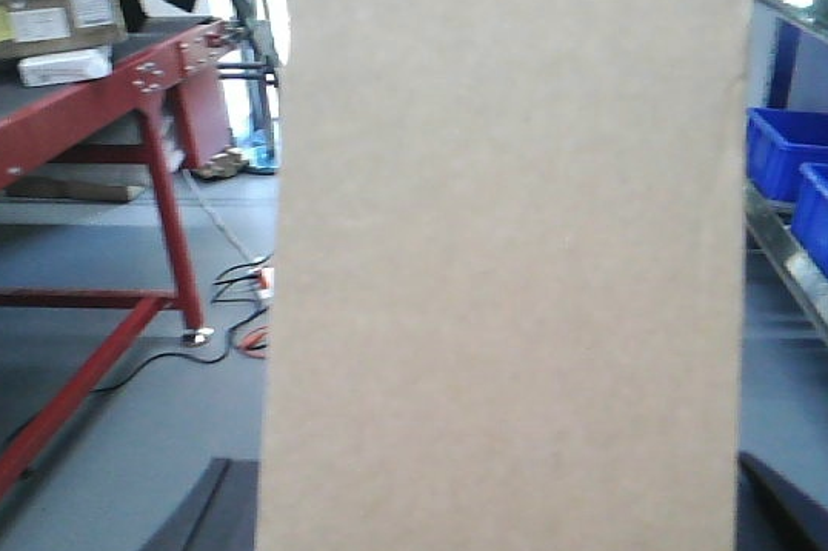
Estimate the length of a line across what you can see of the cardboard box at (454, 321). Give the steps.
Actual size ≈ 4.7 cm
Edge pixels: (273, 315), (741, 331)
Apparent size = √((741 − 273)² + (331 − 315)²) = 468 px
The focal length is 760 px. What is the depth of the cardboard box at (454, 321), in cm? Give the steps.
Depth = focal length × actual size / apparent size = 760 × 4.7 / 468 = 7.6 cm
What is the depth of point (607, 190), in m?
0.076
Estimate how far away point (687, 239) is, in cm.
7.6
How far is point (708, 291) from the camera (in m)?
0.076
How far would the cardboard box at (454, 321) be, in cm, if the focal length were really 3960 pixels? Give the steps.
Depth = focal length × actual size / apparent size = 3960 × 4.7 / 468 = 39.8 cm
